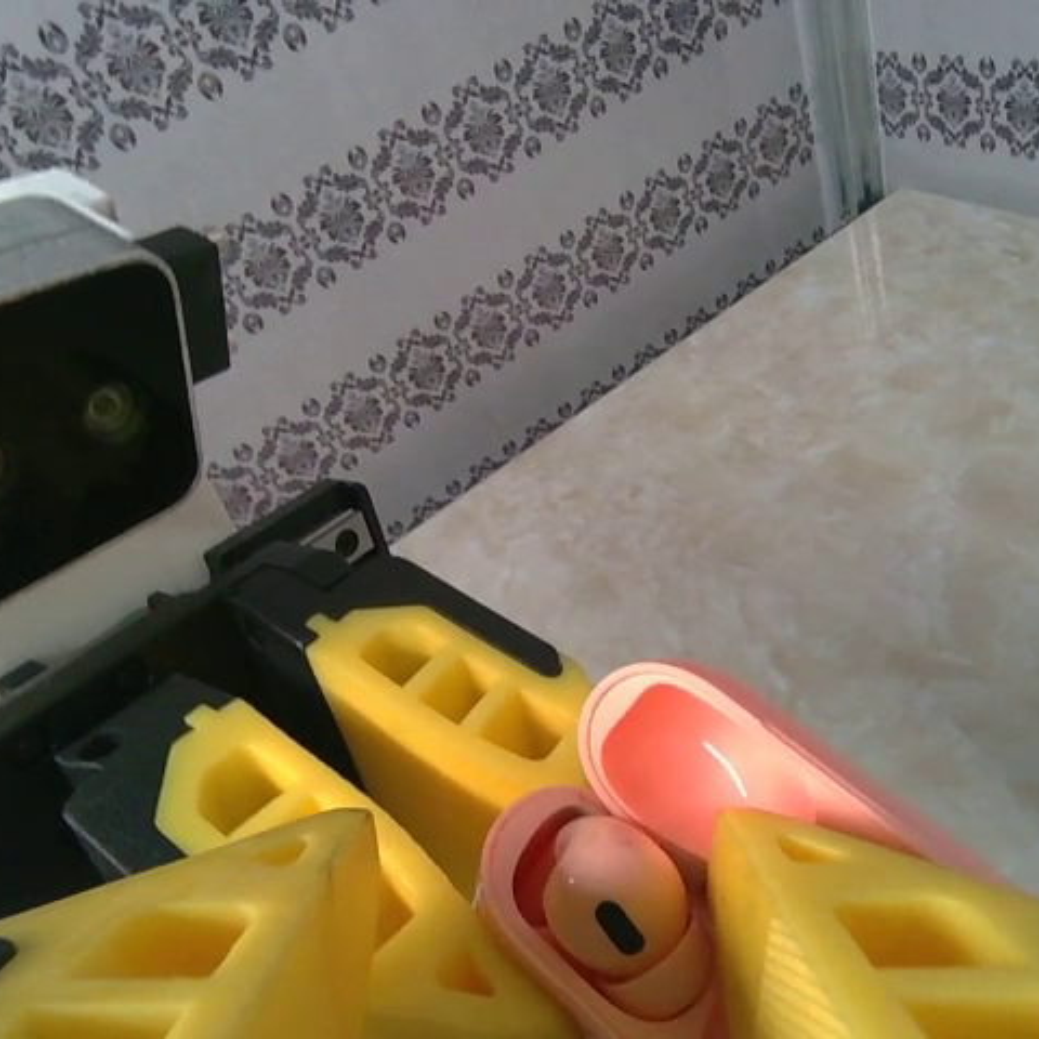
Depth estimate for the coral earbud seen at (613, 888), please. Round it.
4 in
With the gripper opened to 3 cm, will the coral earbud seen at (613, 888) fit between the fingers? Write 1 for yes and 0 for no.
1
